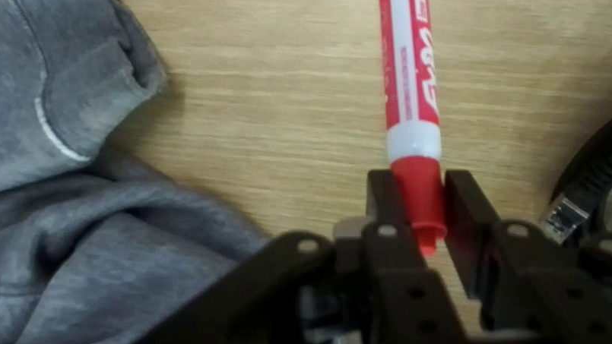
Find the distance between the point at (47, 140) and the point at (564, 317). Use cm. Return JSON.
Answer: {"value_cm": 19.4}
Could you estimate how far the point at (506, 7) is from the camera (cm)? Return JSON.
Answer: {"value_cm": 22.8}
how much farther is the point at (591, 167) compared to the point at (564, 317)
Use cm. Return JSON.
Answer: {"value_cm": 12.6}
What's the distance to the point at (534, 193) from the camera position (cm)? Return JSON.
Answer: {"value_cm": 24.0}
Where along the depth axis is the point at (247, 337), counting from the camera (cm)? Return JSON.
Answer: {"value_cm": 9.8}
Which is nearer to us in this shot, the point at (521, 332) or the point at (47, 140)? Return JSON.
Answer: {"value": "point at (521, 332)"}
